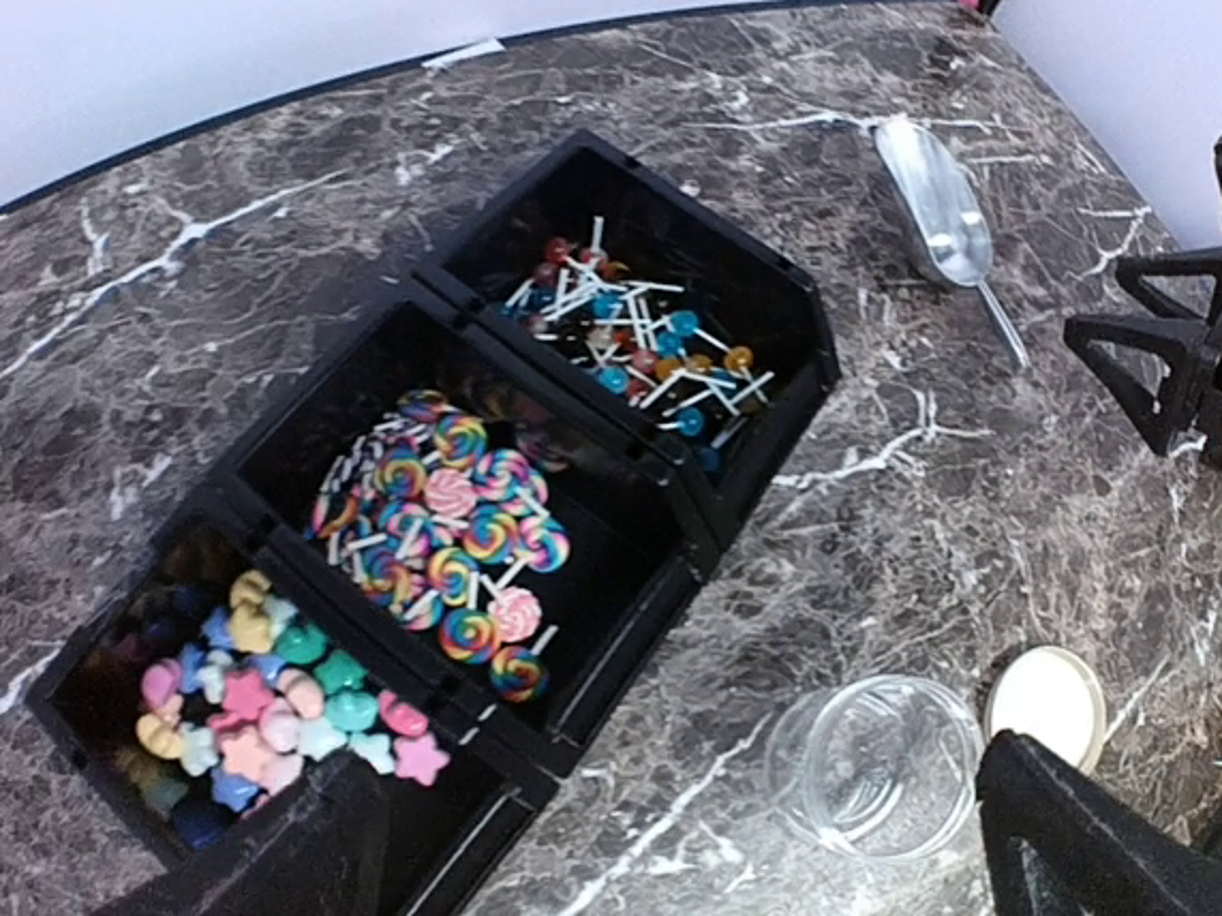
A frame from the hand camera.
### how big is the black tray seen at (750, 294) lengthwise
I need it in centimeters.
Roughly 18.2 centimetres

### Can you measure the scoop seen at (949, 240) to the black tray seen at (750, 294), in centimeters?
Roughly 15.9 centimetres

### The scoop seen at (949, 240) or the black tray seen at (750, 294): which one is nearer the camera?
The black tray

